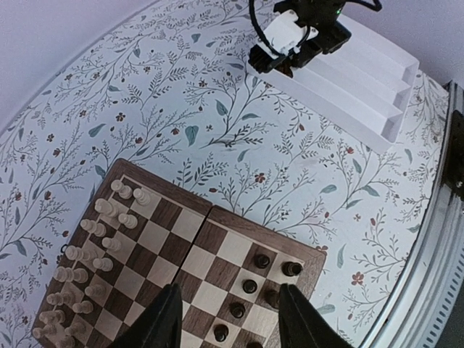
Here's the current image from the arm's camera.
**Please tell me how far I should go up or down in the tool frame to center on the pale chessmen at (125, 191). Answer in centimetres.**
Move the gripper 5.5 centimetres down.

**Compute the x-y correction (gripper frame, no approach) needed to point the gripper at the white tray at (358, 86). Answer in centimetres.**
Go 22.4 centimetres to the right and 5.8 centimetres up.

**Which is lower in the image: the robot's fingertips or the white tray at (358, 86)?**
The robot's fingertips are lower in the image.

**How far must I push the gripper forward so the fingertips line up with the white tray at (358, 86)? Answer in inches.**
Estimated 13.5 inches.

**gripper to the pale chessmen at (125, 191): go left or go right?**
From what I can see, left.

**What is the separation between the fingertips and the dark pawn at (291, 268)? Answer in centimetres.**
Around 15.1 centimetres, I'd say.

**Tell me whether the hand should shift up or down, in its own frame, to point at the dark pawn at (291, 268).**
In the gripper's frame, pointing straight at the dark pawn at (291, 268) requires the gripper to move down.

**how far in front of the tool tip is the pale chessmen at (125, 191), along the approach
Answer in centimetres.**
17.7 centimetres from the fingertips.

